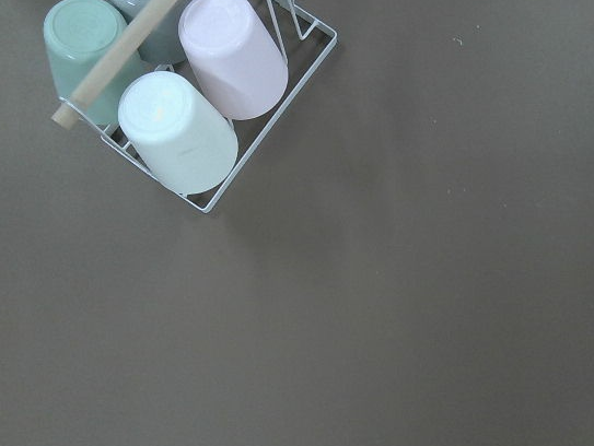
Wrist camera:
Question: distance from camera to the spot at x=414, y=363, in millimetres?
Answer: 468 millimetres

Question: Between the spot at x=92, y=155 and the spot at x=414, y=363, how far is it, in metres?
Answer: 0.374 metres

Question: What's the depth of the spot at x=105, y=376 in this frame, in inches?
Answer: 18.9 inches

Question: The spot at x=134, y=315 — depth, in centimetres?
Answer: 48.9 centimetres

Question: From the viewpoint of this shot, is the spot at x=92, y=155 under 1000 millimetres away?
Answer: Yes

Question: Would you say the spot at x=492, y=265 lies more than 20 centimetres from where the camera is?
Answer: Yes

